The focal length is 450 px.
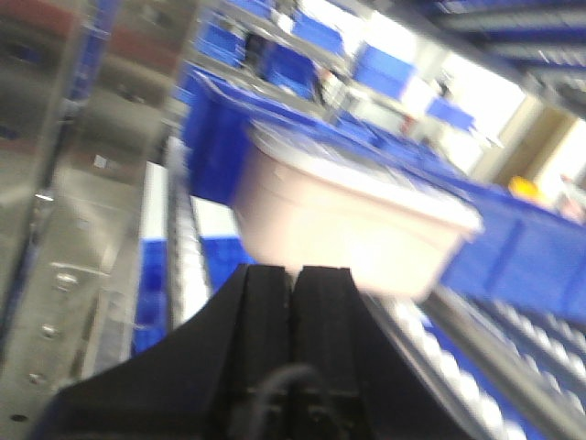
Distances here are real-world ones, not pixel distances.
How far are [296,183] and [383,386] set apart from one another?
405 mm

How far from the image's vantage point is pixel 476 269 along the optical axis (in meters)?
0.783

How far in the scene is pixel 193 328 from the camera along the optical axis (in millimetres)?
85

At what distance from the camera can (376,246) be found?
54.3cm

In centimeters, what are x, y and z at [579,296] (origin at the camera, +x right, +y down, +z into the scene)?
(56.5, 18.4, 86.5)

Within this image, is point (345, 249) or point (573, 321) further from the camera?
point (573, 321)

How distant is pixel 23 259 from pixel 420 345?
0.433 m

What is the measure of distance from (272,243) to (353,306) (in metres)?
0.408

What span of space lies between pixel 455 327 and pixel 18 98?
0.558m

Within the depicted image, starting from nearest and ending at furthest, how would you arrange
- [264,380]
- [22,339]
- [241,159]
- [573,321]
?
[264,380] → [22,339] → [241,159] → [573,321]

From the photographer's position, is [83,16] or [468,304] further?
[468,304]

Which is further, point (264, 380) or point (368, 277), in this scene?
point (368, 277)

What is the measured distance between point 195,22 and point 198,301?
0.285 metres

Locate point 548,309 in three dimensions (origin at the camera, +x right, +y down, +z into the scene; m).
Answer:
(0.503, 0.207, 0.861)

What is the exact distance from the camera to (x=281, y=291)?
106 millimetres

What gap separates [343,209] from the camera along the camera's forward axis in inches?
19.80

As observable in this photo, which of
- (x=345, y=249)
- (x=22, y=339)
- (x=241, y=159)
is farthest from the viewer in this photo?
(x=241, y=159)

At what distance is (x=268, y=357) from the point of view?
8.4 centimetres

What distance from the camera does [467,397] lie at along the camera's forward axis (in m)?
0.482

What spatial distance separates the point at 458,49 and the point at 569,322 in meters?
0.721

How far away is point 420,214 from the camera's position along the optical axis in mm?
539

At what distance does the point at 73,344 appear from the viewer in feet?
1.146

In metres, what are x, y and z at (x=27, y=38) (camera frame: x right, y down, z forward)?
(-0.132, -0.084, 0.235)
